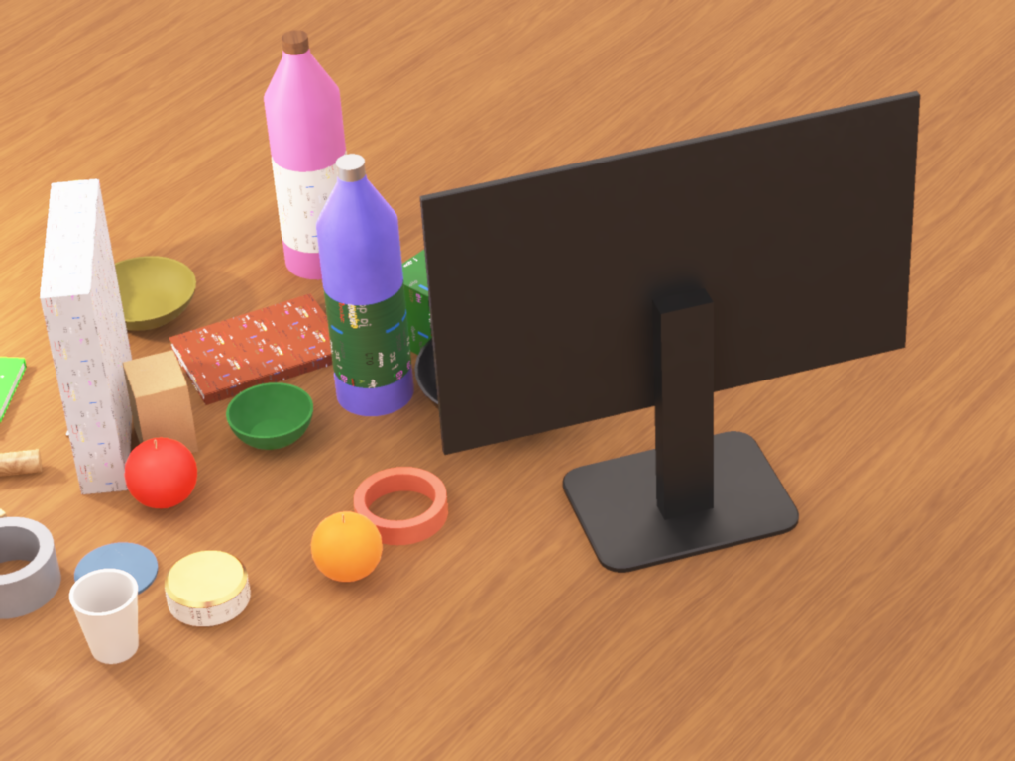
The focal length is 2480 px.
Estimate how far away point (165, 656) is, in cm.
249.7
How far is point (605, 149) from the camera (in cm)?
318.4
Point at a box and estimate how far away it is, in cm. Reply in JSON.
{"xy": [87, 334], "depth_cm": 256.8}
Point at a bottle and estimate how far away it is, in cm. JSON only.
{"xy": [364, 294], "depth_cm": 267.6}
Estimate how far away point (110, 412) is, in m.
2.63
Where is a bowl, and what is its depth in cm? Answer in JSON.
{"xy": [154, 290], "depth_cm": 298.2}
